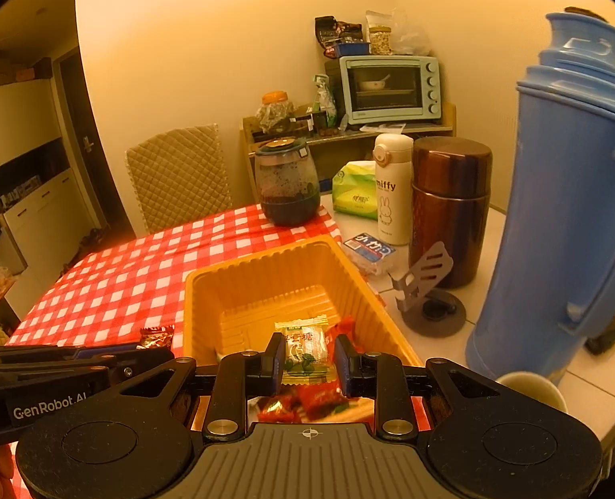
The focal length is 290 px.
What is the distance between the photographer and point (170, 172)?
1.156 metres

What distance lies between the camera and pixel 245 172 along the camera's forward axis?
142.1 centimetres

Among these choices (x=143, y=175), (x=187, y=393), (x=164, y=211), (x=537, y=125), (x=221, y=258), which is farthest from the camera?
(x=164, y=211)

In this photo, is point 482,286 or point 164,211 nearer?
point 482,286

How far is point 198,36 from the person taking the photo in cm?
107.0

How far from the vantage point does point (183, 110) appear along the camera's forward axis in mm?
1228

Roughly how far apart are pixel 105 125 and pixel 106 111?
0.071m

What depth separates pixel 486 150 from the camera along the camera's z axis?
0.309m

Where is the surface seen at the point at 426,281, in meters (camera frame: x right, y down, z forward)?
(0.138, 0.036, 0.325)

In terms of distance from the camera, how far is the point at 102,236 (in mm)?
2620

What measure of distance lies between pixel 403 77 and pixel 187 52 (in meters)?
0.980

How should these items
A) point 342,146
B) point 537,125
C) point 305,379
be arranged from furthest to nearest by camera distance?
1. point 342,146
2. point 537,125
3. point 305,379

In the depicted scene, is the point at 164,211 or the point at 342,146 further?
the point at 342,146

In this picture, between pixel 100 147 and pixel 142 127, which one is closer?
pixel 142 127

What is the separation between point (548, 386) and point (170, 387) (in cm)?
27.9

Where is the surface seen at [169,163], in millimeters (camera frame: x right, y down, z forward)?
(-586, -374, 1142)

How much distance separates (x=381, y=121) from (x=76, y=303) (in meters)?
1.215

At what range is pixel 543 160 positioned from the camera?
0.491ft

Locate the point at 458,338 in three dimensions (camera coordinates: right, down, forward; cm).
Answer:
(18.5, 10.7, 32.1)

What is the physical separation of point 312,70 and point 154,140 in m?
0.790

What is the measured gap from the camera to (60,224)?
210.7 cm

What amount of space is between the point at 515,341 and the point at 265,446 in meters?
0.259

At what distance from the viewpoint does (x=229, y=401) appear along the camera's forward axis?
0.065 meters
